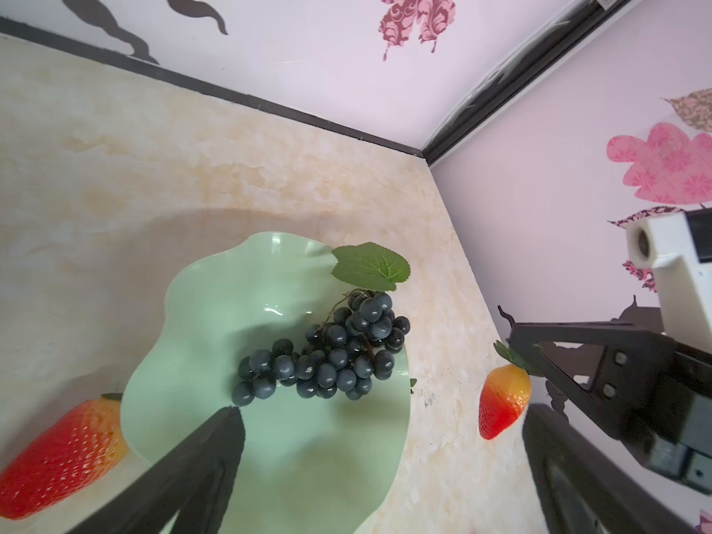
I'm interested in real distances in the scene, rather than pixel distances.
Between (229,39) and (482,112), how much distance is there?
491 mm

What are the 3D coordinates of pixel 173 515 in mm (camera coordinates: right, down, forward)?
(-41, 53, 75)

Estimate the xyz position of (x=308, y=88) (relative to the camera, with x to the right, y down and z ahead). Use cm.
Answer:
(-7.2, -25.8, 46.1)

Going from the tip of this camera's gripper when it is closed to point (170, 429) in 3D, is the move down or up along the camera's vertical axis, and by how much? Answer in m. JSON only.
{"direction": "down", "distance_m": 0.045}

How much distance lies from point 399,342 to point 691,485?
195mm

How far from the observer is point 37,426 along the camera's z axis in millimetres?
200

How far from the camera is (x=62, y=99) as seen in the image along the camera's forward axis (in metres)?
0.270

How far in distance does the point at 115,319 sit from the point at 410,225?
1.362ft

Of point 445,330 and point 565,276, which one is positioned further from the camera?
point 565,276

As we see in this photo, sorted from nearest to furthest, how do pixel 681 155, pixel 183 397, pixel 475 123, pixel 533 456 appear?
pixel 533 456 → pixel 183 397 → pixel 681 155 → pixel 475 123

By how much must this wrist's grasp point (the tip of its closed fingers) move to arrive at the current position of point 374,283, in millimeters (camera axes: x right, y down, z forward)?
(10, -34, 158)

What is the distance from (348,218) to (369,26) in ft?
0.841

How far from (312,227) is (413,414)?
9.96 inches

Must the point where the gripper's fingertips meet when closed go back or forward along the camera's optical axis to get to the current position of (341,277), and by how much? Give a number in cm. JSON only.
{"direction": "forward", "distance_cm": 16.1}

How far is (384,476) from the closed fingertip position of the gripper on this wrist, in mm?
201

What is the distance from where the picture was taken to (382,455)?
10.48 inches

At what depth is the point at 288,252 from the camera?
11.13 inches

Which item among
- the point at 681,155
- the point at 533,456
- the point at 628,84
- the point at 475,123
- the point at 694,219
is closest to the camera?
the point at 533,456

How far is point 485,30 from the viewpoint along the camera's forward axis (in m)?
0.479

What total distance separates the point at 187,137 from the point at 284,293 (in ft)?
0.615

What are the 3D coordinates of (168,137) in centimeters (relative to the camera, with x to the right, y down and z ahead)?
(-18.7, -12.2, 31.4)

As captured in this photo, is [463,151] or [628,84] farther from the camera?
[463,151]

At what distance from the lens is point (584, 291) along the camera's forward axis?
52.2 cm

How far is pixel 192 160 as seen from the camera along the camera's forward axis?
1.052 ft

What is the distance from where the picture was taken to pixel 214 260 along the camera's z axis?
23.3 centimetres

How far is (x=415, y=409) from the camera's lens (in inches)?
14.98
